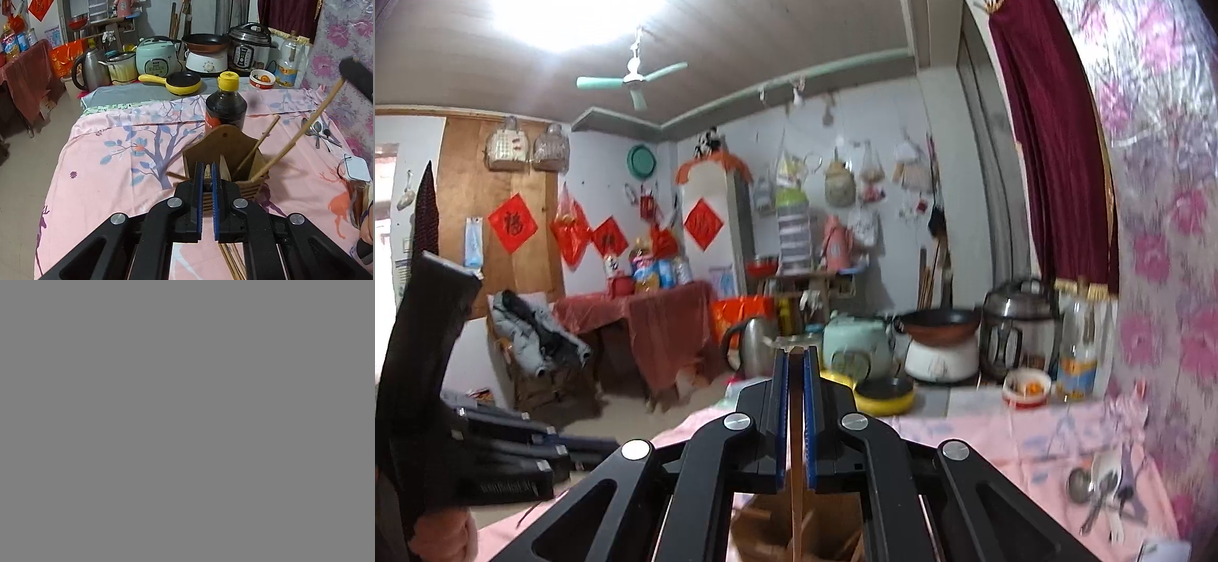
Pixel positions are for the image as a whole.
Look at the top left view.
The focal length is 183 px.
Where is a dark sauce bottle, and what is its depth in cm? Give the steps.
Position in the image: (226, 106)
Edges: (225, 124), (228, 71)
Apparent span = √((228 − 225)² + (124 − 71)²) = 53 px
Real span ≈ 9.0 cm
Distance from the camera = focal length × real span ÷ apparent span = 183 × 9.0 ÷ 53 = 31.1 cm
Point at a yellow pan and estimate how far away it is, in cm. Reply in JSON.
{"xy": [183, 82], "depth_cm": 74.5}
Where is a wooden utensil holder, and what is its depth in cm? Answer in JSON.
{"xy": [227, 144], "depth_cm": 32.1}
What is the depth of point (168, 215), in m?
0.07
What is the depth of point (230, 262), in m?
0.28
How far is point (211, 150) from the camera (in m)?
0.32
